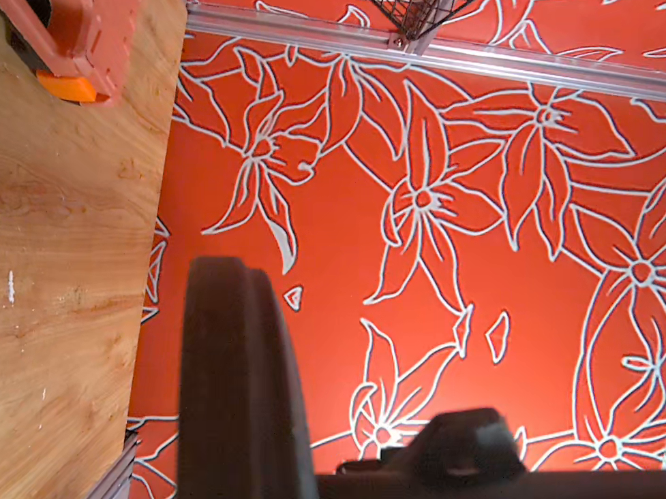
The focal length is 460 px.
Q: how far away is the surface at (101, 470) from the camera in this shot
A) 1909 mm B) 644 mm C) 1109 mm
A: B
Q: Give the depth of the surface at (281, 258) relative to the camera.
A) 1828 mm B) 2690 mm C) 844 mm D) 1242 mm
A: C
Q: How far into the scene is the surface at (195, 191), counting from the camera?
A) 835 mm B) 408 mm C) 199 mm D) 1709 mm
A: A
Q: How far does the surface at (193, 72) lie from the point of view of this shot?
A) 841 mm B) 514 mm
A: A
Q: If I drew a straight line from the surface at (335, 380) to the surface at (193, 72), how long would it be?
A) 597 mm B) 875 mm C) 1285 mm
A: A
